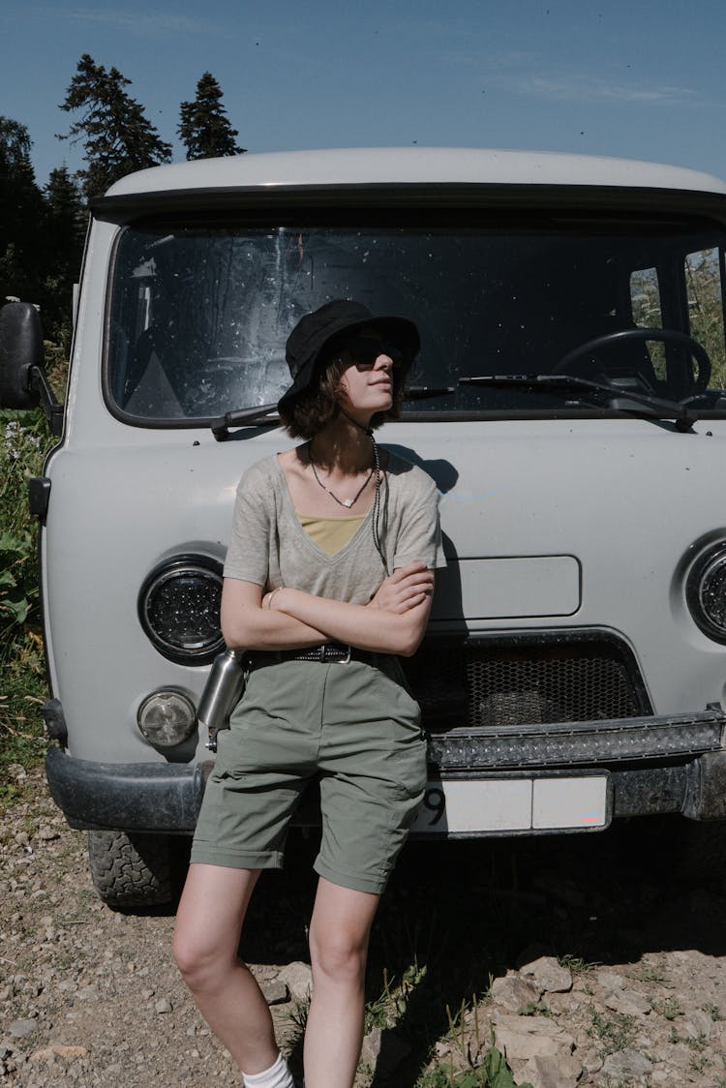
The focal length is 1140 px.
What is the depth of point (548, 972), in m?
3.242
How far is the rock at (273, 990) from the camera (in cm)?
323.0
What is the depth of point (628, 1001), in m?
3.133
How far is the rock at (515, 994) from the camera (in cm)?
316.0
